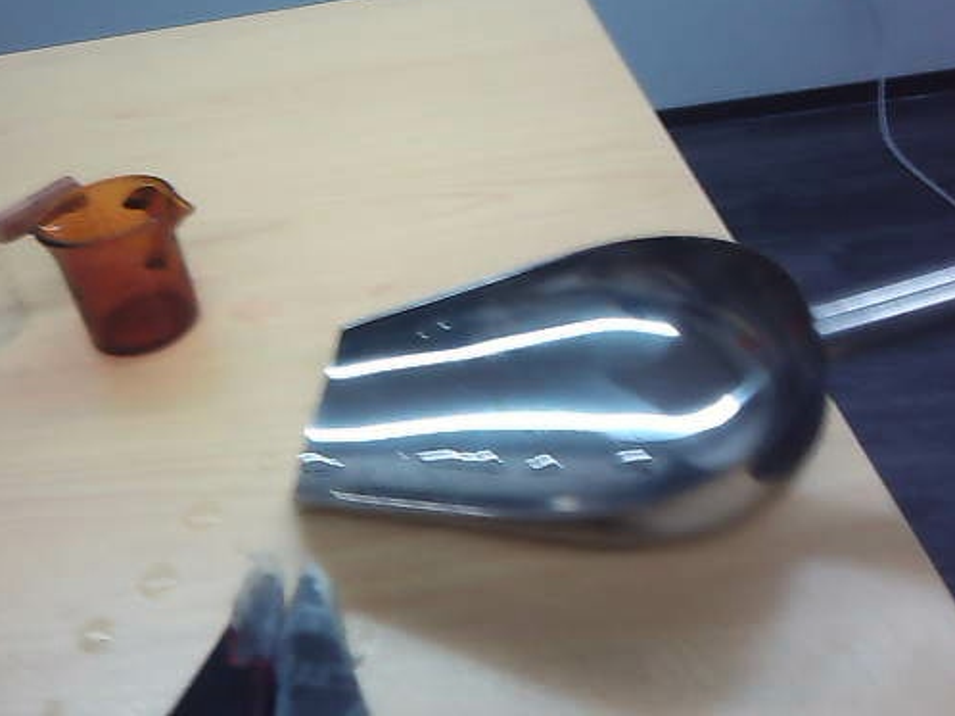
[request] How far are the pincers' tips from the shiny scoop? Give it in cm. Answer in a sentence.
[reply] The shiny scoop sits 21.1 centimeters from the gripper's fingertips.
